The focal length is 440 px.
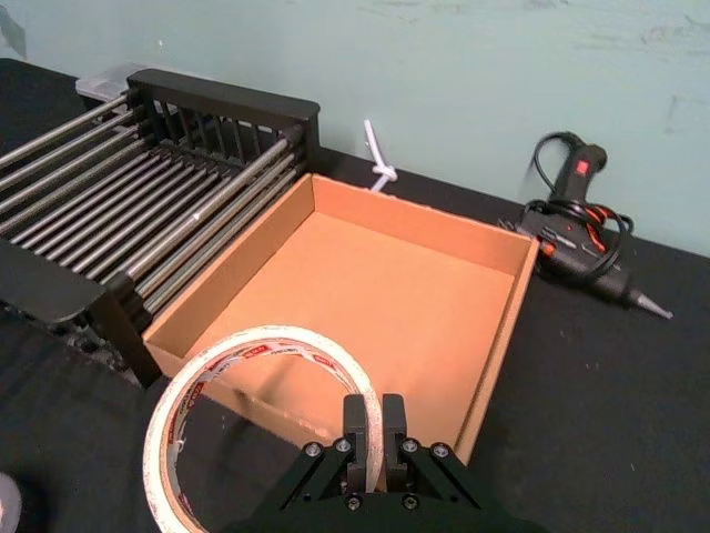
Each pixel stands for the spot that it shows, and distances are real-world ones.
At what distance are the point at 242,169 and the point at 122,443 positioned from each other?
0.270 meters

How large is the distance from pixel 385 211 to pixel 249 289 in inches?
5.06

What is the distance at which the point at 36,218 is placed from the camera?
1.288 ft

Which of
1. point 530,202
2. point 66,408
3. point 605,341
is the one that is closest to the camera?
point 66,408

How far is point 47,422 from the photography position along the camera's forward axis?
269 mm

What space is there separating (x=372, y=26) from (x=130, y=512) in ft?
1.315

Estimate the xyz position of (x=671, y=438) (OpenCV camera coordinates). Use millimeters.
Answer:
(184, 97, 254)

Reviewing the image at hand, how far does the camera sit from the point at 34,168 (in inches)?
14.38

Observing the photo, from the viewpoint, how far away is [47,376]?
292 mm

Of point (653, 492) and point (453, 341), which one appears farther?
point (453, 341)

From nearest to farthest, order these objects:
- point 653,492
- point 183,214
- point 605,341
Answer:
point 653,492, point 605,341, point 183,214

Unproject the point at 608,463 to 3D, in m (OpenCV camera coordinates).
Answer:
(0.142, 0.108, 0.245)

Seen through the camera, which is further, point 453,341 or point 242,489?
point 453,341

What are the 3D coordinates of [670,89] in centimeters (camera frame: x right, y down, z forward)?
(22.0, -12.9, 30.5)

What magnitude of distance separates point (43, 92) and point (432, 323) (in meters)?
0.660

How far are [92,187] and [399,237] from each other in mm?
302

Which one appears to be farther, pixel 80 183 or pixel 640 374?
pixel 80 183

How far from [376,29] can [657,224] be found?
0.969 feet

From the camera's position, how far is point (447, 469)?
0.475ft

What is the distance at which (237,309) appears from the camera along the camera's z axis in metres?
0.328

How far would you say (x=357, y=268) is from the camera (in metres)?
0.355

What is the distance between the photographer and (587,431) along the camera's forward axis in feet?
0.847

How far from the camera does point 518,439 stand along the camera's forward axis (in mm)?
256
